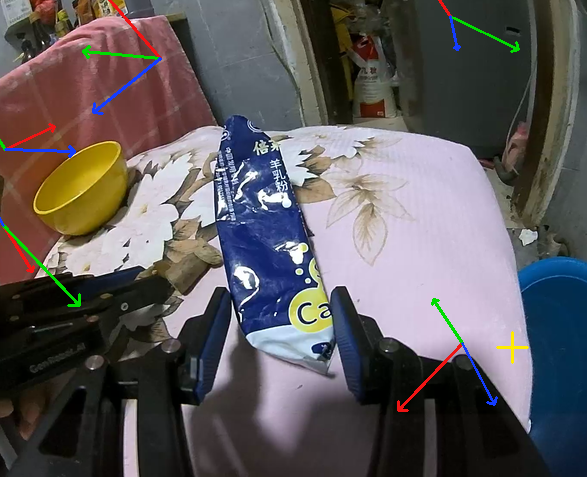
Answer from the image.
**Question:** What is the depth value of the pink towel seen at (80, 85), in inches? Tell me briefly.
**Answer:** It's 9.5 in away.

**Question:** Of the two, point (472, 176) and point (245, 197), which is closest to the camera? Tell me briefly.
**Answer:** The nearer one is point (245, 197).

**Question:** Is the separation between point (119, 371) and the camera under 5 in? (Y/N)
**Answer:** Y.

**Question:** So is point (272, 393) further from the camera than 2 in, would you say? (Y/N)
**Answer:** Y.

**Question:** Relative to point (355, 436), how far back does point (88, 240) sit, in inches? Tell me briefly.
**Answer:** I'd say 6.2 in.

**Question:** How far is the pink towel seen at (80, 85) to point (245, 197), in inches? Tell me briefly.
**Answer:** That's roughly 14.2 in.

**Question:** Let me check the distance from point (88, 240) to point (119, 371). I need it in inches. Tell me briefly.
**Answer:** I get 10.0 in.

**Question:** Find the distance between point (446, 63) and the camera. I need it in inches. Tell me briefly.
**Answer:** Its depth is about 25.5 in.

